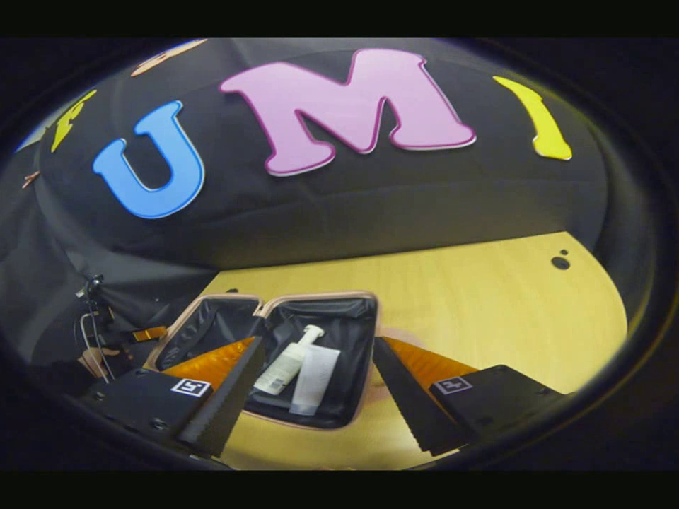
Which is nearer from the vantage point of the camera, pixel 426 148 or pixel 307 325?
pixel 426 148

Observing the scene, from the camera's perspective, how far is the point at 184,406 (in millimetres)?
48

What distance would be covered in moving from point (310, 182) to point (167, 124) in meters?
0.333

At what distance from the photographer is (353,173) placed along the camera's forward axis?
1.200ft

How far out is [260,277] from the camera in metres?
0.569

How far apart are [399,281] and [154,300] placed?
721 millimetres

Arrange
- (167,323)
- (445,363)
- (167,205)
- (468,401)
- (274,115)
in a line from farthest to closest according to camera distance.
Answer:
(167,323) > (167,205) > (274,115) > (445,363) > (468,401)

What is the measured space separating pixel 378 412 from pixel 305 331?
210mm

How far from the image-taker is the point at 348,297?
0.385 metres

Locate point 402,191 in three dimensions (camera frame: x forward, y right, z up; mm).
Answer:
(385, 118, 130)

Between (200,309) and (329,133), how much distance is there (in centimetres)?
50.5

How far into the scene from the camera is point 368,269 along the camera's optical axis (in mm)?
497

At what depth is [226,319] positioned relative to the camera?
406mm

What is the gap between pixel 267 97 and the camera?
0.878 feet

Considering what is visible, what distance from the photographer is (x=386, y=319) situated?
37.7cm

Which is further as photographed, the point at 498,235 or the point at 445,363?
the point at 498,235

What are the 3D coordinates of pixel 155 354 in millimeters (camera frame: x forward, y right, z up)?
(304, -379, -240)

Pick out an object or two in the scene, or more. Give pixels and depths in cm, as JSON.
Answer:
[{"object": "table", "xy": [482, 304], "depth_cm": 34.0}]
